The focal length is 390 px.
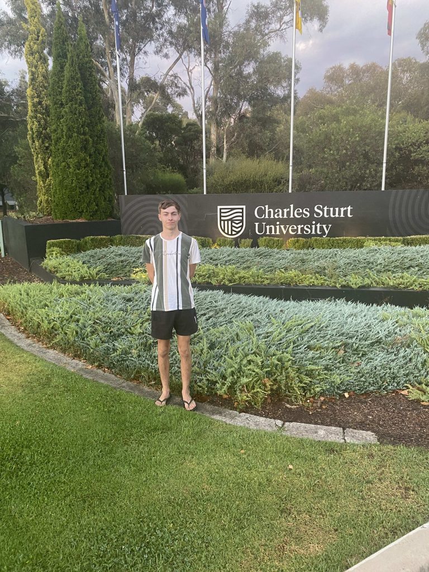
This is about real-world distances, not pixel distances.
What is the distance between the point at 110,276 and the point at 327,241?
498cm

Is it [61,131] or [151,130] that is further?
[151,130]

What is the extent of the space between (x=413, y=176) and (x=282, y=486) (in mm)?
19925

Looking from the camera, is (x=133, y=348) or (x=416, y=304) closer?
(x=133, y=348)

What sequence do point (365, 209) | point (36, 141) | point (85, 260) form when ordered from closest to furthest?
point (85, 260) → point (365, 209) → point (36, 141)

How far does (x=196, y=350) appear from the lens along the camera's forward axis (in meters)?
3.58

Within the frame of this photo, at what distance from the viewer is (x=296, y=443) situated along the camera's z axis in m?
2.63

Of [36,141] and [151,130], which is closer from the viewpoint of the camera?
[36,141]

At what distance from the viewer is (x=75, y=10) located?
22.9 m

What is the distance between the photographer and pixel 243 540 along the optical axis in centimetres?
186

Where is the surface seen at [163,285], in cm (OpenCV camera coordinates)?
(-37, -1, 286)

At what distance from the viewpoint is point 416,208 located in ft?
31.4

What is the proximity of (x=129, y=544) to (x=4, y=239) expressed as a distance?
11276 mm

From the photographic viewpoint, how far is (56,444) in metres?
2.54

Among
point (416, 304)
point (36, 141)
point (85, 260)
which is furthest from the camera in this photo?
point (36, 141)

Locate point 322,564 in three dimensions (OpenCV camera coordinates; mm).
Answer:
(476, 1234, 1729)

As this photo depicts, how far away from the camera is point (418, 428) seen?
2.87m

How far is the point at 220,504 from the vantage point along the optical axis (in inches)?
81.8

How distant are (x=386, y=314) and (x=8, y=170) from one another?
23984mm

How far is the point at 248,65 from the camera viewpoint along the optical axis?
25.2 meters

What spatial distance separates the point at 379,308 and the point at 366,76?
31565 mm

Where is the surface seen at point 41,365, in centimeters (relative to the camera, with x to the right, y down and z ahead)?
(-171, 78, 384)

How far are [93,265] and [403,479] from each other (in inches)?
241
